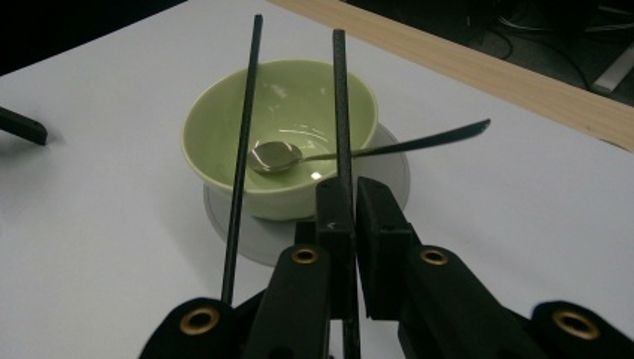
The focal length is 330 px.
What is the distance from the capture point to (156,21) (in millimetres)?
454

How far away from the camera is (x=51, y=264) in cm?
22.9

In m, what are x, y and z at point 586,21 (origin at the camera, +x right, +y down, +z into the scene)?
(1.238, -0.722, 1.480)

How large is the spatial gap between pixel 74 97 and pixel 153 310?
282 mm

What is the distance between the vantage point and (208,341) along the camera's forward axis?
0.169 ft

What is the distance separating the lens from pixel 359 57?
360mm

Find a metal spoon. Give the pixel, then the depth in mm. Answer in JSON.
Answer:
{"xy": [277, 156], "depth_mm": 251}

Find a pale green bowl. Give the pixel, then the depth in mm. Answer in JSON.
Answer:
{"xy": [280, 130], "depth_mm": 264}

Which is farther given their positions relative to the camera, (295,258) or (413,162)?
(413,162)

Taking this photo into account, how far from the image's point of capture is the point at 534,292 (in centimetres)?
19.2

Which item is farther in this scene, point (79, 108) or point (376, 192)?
point (79, 108)

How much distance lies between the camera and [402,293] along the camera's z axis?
74mm

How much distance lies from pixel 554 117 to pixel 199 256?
34.0 centimetres

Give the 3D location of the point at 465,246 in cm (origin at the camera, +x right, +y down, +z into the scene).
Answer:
(9.9, 4.4, 21.4)

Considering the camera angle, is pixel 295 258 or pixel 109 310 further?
pixel 109 310

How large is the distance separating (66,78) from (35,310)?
0.949 ft

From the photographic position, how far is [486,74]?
0.360 metres

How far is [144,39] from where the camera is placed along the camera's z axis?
0.424 metres

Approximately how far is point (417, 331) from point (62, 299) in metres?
0.243
